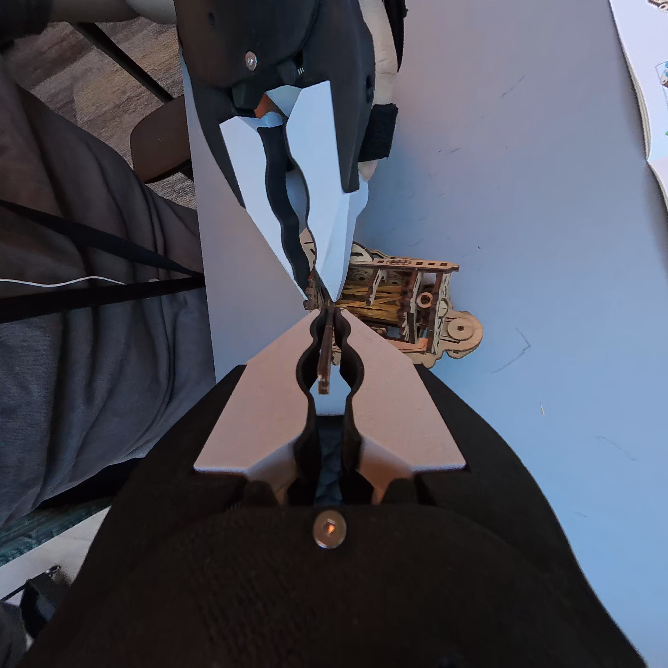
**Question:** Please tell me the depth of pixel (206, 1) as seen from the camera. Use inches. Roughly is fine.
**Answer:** 4 inches

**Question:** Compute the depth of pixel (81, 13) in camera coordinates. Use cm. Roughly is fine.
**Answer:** 25 centimeters

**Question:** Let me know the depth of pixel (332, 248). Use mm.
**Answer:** 148 millimeters

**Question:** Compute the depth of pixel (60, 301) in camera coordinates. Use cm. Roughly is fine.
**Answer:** 20 centimeters

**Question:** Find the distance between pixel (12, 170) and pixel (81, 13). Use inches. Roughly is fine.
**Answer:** 7 inches

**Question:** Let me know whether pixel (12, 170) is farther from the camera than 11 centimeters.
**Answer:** Yep

